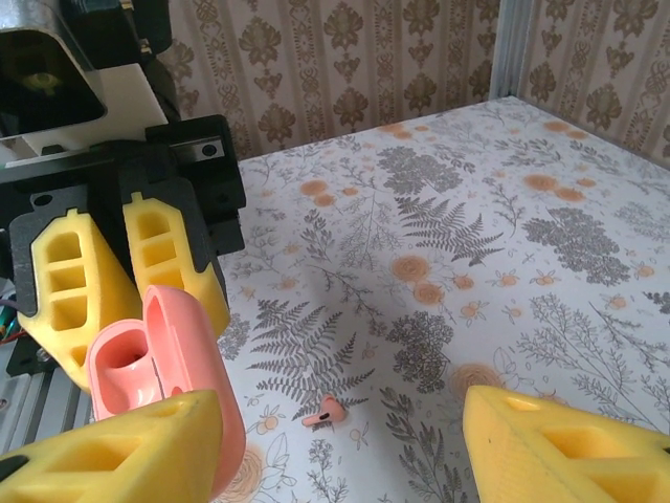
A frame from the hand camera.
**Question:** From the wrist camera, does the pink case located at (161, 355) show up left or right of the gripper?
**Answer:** Pretty sure it's left.

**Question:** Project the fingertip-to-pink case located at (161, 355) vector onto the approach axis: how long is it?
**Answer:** Roughly 22 millimetres.

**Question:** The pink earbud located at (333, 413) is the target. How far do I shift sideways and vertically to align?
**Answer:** Roughly 3 millimetres to the left and 170 millimetres down.

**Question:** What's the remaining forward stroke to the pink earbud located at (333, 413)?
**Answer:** Approximately 158 millimetres.

